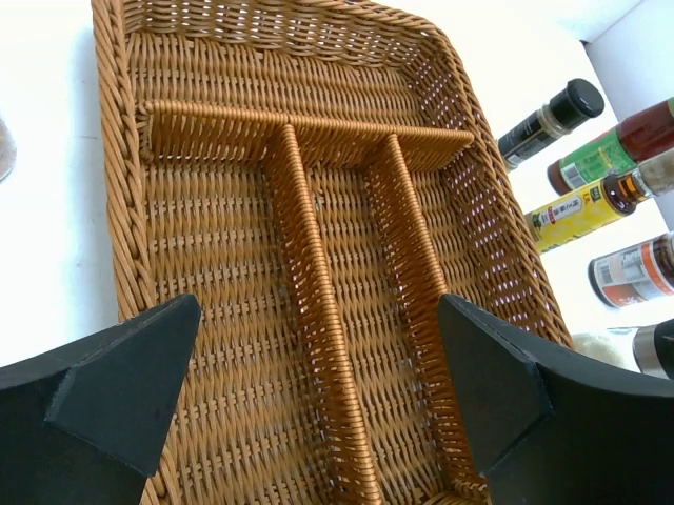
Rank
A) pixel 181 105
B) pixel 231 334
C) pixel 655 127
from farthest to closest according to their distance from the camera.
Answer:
pixel 655 127 > pixel 231 334 > pixel 181 105

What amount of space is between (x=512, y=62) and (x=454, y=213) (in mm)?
308

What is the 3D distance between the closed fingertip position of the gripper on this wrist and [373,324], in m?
0.155

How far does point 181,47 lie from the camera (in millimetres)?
307

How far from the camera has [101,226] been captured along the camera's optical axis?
0.821 ft

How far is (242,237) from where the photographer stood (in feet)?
0.912

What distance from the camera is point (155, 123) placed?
0.233 metres

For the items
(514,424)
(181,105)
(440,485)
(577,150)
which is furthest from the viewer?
(577,150)

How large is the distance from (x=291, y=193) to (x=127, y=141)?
96mm

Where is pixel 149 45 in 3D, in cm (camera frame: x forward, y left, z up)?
(29.4, 13.1, 15.4)

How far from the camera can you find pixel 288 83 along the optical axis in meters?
0.341

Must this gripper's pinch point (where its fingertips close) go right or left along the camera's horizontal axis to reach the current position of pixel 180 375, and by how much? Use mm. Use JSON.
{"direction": "left", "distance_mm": 44}

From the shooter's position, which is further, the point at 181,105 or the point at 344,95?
the point at 344,95

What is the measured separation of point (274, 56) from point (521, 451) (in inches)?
13.58

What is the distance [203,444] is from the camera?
0.737 ft

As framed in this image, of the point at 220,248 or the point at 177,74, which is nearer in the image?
the point at 220,248

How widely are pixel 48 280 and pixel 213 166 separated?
0.402 feet

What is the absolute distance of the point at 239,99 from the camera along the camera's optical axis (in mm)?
316

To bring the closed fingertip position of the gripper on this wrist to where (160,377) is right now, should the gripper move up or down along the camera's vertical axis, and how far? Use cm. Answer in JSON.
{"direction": "down", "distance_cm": 1.8}

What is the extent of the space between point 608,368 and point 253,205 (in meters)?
0.243

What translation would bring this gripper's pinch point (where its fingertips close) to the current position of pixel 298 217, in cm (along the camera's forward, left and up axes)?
(10.4, 1.4, 4.2)

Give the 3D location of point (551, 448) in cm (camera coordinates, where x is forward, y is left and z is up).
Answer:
(7.2, -3.9, -3.4)

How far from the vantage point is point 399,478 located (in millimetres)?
265

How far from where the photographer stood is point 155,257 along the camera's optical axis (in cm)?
24.7

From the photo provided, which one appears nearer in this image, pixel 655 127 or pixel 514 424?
pixel 514 424

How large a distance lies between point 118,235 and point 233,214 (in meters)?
0.096

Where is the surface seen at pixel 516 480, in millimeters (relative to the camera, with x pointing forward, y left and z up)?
(86, -40, -47)
